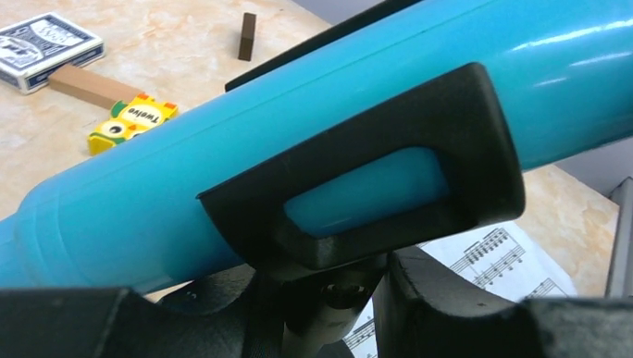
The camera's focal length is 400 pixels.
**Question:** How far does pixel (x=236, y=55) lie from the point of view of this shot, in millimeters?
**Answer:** roughly 464 mm

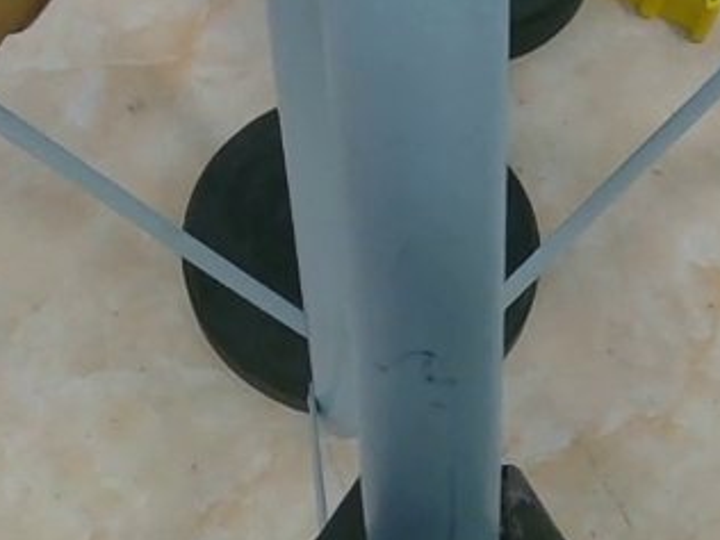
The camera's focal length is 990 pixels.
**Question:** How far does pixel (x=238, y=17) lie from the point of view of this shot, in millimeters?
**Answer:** roughly 368 mm

